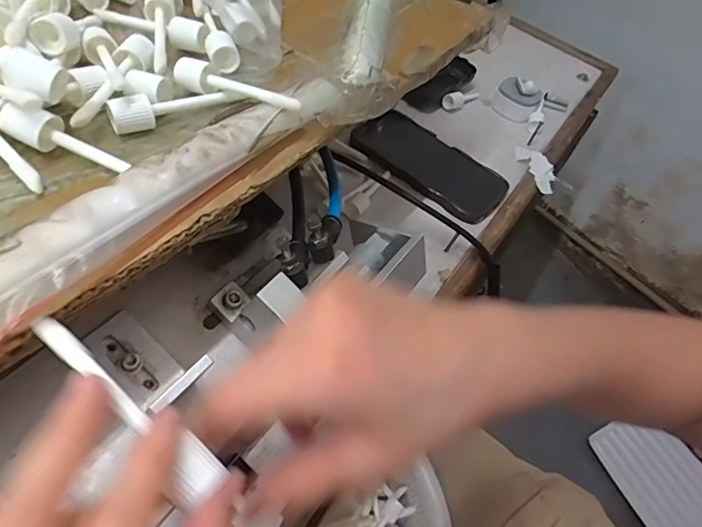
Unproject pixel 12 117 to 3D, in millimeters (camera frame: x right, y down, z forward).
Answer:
(-158, -68, 224)

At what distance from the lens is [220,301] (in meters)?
0.302

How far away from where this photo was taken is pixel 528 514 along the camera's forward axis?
443mm

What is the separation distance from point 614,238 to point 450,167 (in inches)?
43.51

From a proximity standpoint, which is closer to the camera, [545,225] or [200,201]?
[200,201]

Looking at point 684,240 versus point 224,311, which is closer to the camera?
point 224,311

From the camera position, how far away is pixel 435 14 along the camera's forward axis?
1.242 feet

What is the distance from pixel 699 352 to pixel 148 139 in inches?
12.99

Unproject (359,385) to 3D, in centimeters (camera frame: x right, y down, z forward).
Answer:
(0.3, 4.2, 16.4)

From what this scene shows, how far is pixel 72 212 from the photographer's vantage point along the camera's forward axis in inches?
8.04

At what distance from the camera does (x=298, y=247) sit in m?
0.292

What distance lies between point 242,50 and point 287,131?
0.089 metres

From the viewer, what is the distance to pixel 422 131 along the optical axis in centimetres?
53.9

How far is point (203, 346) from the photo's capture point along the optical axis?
0.299 meters

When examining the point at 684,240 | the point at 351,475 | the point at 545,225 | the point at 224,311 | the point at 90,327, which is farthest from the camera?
the point at 545,225

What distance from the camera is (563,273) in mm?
1564

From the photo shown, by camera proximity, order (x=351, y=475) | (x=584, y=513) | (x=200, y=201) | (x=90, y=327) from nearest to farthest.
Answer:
(x=351, y=475), (x=200, y=201), (x=90, y=327), (x=584, y=513)

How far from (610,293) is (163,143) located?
4.856 feet

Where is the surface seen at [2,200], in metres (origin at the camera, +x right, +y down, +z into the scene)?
(-0.158, -0.028, 0.217)

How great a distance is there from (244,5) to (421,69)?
0.425 feet

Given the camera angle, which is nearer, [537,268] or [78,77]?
[78,77]

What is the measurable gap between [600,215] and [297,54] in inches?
52.16

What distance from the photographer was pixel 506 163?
0.538 meters
